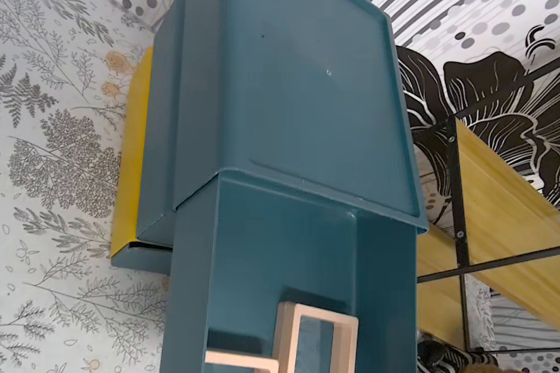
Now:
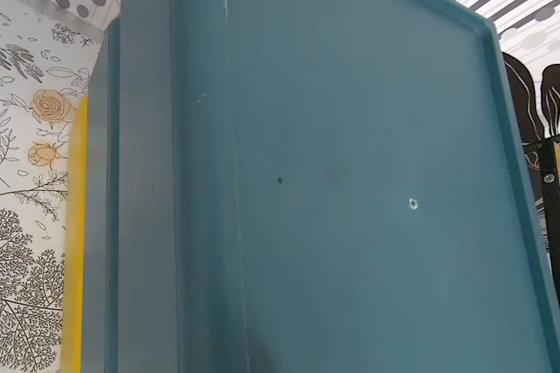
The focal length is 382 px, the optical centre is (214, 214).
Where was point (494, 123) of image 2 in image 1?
[383, 57]
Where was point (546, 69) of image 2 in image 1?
[444, 65]
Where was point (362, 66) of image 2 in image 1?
[305, 7]
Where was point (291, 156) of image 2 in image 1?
[267, 28]
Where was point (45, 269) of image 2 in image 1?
[107, 158]
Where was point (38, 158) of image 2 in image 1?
[107, 91]
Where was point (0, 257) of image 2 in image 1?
[81, 143]
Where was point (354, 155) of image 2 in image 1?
[298, 39]
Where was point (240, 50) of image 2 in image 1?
out of view
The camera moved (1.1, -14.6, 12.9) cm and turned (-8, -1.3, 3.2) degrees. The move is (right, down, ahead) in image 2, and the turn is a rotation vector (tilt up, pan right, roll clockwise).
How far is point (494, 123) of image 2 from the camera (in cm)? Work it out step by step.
In image 1: (383, 57)
Lens distortion: small, but non-square pixels can throw off triangulation
Estimated depth ≈ 19.4 cm
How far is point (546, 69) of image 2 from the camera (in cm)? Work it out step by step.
In image 1: (444, 65)
Lens distortion: small, but non-square pixels can throw off triangulation
Estimated depth ≈ 33.3 cm
